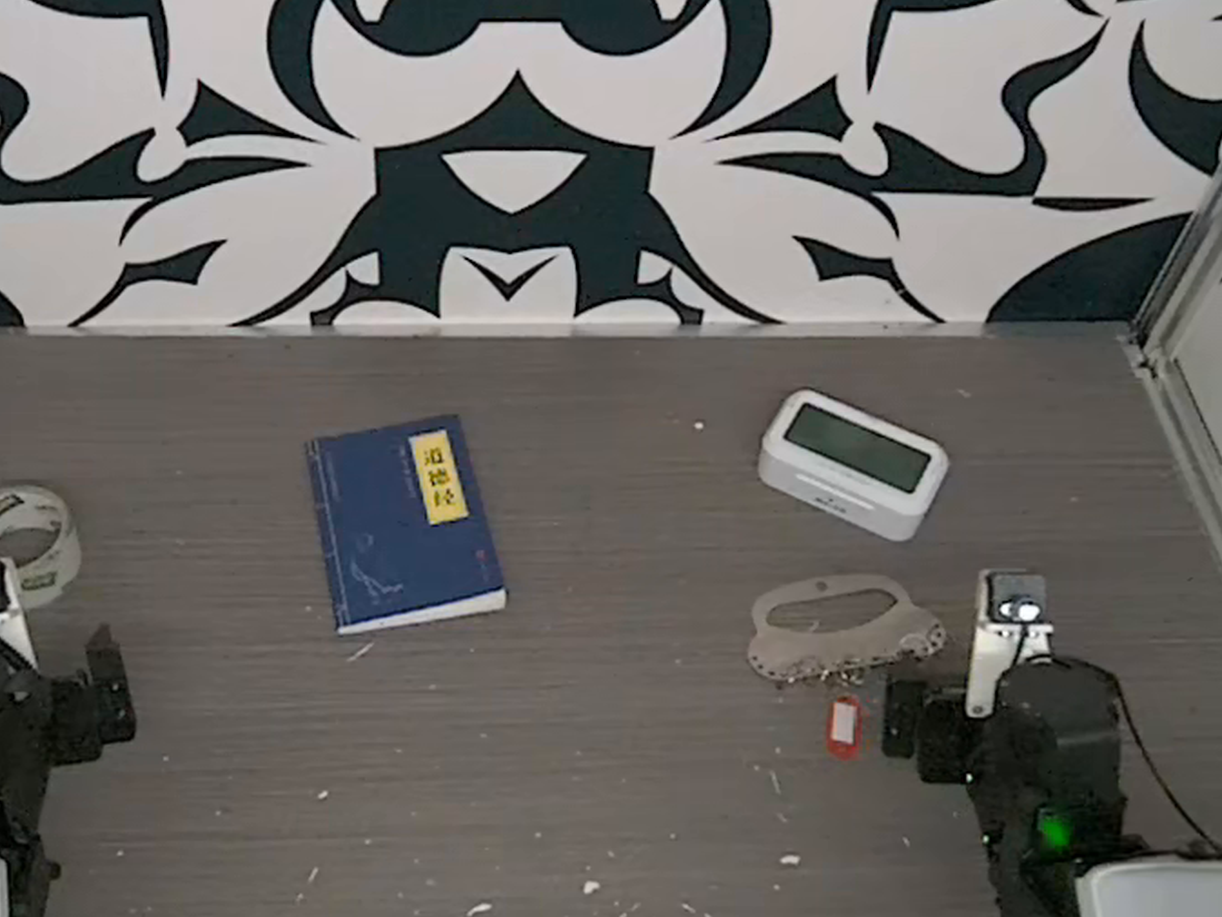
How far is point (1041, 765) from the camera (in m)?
0.736
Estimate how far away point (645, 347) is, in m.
1.245
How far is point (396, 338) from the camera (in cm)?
125.6
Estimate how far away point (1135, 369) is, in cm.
123.8
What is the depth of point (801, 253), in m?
1.219
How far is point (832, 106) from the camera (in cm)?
110.6
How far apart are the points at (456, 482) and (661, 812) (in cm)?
31.0
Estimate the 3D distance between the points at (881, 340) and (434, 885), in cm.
65.7
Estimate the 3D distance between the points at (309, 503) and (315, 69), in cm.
34.1
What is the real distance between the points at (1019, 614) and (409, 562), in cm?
44.9
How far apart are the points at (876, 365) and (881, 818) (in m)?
0.470
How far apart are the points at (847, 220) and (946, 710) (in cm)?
49.1
